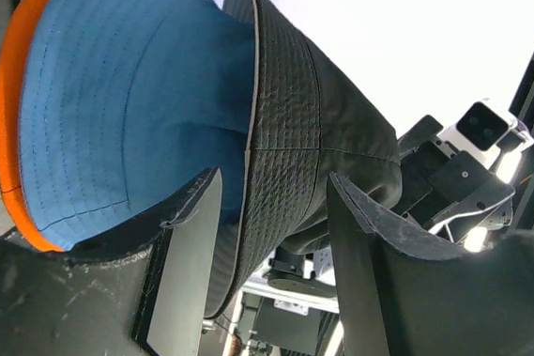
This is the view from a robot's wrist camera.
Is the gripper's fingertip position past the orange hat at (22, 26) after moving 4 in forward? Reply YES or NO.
YES

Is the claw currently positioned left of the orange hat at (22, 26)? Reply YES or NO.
NO

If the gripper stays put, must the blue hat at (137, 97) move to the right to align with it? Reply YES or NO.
YES

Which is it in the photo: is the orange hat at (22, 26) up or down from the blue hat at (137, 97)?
up

